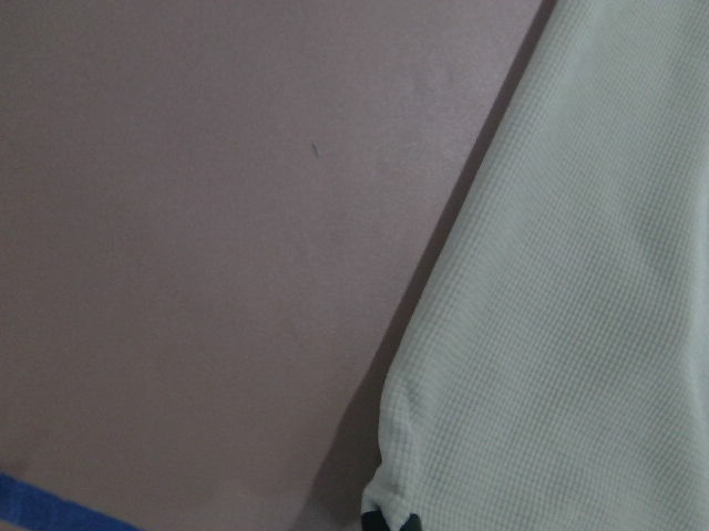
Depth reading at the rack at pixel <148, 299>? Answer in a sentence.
The camera can't see the rack from here.
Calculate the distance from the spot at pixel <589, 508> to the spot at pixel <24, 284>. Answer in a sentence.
The spot at pixel <24, 284> lies at a distance from the spot at pixel <589, 508> of about 19.5 cm.
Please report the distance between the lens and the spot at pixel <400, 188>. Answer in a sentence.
In this image, the depth of the spot at pixel <400, 188> is roughly 17.3 cm.
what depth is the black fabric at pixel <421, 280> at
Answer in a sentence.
The camera can't see the black fabric from here.
